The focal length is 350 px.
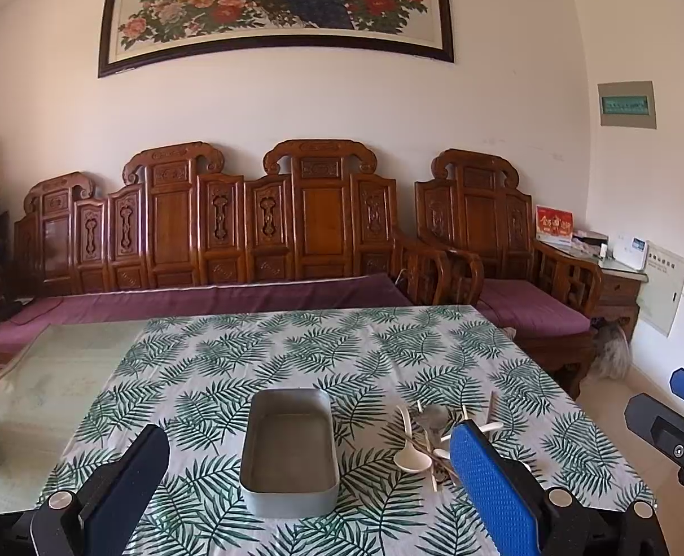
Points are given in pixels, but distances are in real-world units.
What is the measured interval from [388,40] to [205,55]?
0.888 meters

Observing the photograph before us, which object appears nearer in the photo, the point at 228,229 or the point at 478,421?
the point at 478,421

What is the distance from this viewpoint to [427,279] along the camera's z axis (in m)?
1.229

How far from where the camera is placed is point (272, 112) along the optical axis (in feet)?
4.895

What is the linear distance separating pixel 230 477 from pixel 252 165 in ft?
4.692

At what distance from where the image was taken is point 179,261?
1.496 meters

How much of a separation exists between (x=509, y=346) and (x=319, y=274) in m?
0.975

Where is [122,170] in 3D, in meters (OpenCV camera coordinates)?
(-1.051, -0.574, 1.408)

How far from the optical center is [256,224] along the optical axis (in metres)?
1.538

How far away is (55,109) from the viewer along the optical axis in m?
1.244

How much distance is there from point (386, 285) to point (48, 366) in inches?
50.57

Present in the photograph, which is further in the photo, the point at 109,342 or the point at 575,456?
the point at 109,342

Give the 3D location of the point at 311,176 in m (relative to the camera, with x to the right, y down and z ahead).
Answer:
(-0.131, -0.469, 1.556)

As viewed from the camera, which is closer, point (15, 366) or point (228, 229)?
point (15, 366)

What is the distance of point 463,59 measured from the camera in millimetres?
1518

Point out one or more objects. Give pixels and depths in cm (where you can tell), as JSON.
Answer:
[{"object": "tablecloth", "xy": [367, 350], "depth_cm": 76.2}, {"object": "carved wooden sofa", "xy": [254, 237], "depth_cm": 154.0}, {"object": "grey metal tray", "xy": [290, 452], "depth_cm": 45.8}, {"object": "glass-topped table", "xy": [45, 384]}]

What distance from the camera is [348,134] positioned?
5.158ft

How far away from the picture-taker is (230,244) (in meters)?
1.525
